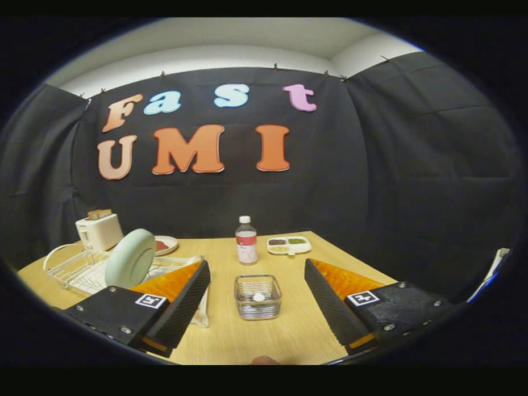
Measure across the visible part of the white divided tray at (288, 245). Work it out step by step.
True size: about 15.7 cm
Opposite edges: (266, 247), (311, 245)
Size in the image = sqrt((311 - 266)^2 + (247 - 245)^2) = 45 px
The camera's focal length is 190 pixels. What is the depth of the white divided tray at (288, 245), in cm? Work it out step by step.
Depth = focal length * true size / size in the image = 190 * 15.7 / 45 = 66.3 cm
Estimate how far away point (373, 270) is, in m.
0.378
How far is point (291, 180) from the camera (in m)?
0.823
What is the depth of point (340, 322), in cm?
6.8
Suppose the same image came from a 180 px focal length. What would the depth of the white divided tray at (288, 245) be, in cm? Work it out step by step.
Depth = focal length * true size / size in the image = 180 * 15.7 / 45 = 62.8 cm
